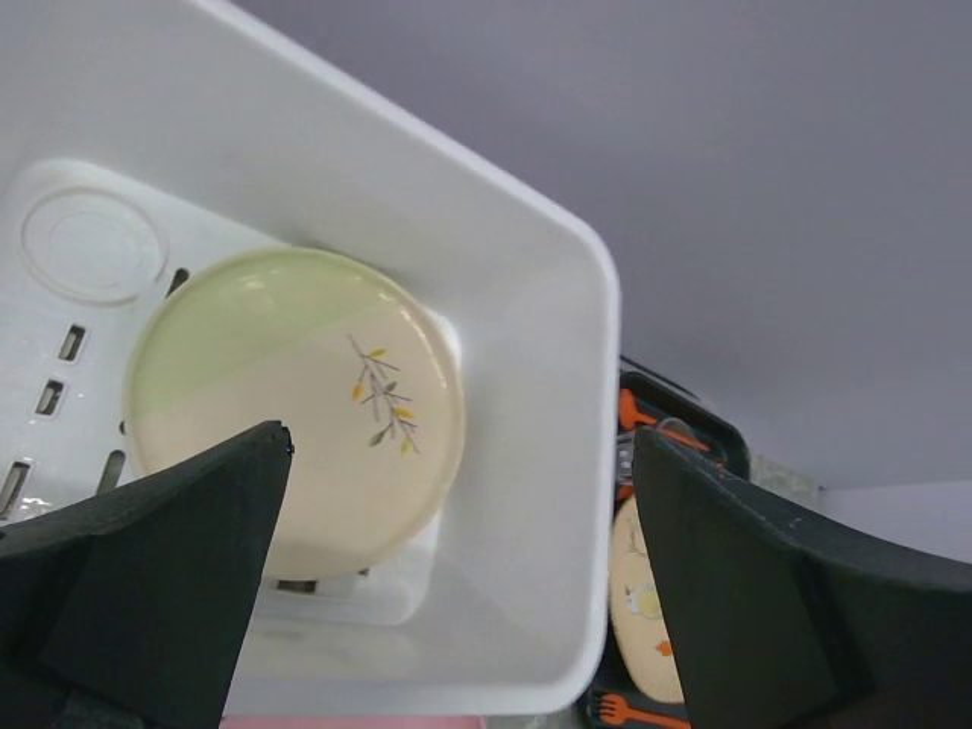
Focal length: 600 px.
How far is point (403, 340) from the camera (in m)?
0.423
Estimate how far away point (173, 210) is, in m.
0.366
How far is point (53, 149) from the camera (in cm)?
31.8
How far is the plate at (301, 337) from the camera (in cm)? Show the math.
True size ≈ 21.2 cm
Edge pixels: (170, 298), (435, 514)
Size in the image = √((435 − 170)² + (514 − 298)²) = 342 px
Distance = focal length × true size / size in the image = 600 × 21.2 / 342 = 37.2 cm
